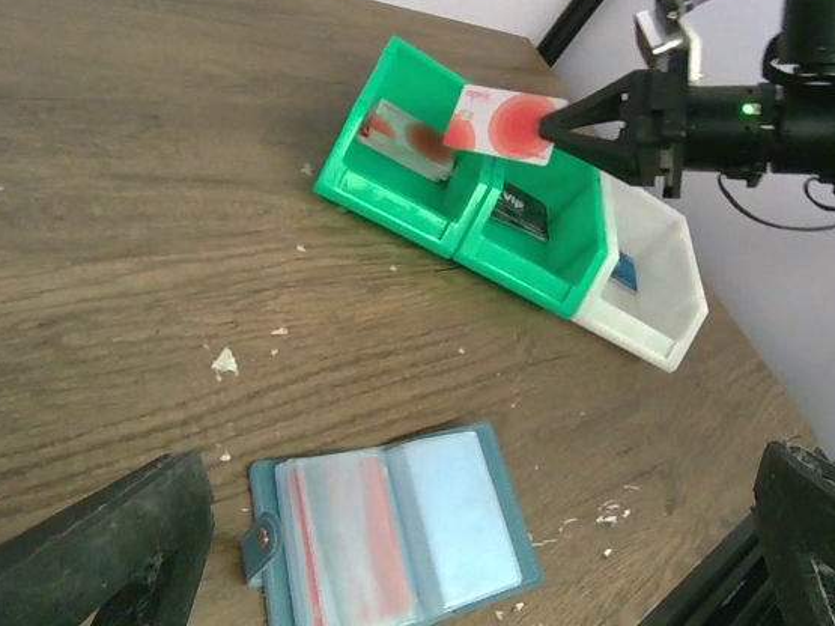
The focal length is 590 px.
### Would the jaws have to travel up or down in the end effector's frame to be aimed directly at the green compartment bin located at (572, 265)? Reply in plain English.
To aim directly at the green compartment bin located at (572, 265), the end effector must shift, in its own frame, down.

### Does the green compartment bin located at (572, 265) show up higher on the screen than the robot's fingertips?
Yes.

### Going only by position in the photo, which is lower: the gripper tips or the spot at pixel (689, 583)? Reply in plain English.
In the photo, the spot at pixel (689, 583) appears lower than the gripper tips.

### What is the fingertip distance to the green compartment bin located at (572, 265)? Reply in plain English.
Right now, the green compartment bin located at (572, 265) is 17.7 inches from the gripper tips.

